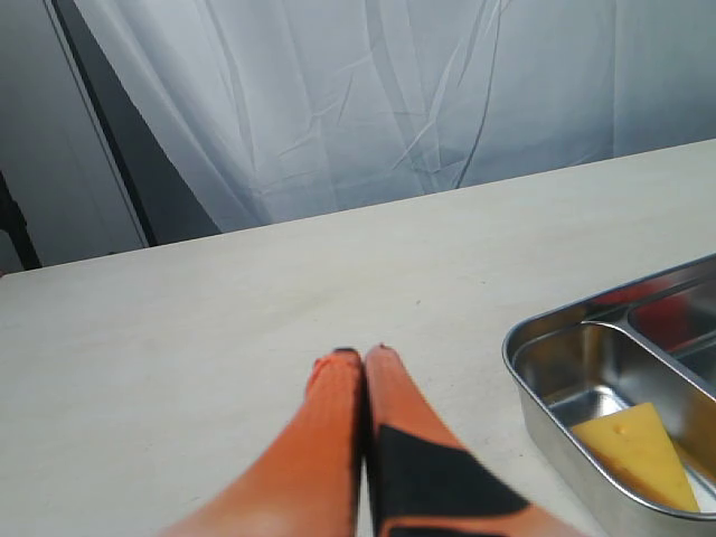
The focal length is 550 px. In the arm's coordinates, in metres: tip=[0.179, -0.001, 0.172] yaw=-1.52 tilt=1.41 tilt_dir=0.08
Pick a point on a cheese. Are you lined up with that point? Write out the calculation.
Cheese: at (630, 442)
Where the gripper would land if it went straight down: below the picture
Gap right in the picture ~ 0.121 m
Gap up in the picture ~ 0.112 m
Picture right, in the arm's axes = (cos(yaw), sin(yaw)) = (cos(-1.52), sin(-1.52)) = (0.051, -0.999)
Picture up, in the arm's axes = (-sin(yaw), cos(yaw)) = (0.999, 0.051)
Move = gap right * picture right + gap up * picture up = 0.121 * (0.051, -0.999) + 0.112 * (0.999, 0.051) = (0.118, -0.115) m
Target = tip + move = (0.179, -0.001) + (0.118, -0.115) = (0.297, -0.116) m
Length of the move = sqrt(0.118**2 + (-0.115)**2) = 0.165 m
Lined up (within 0.02 m)? 0.165 >= 0.02, so no
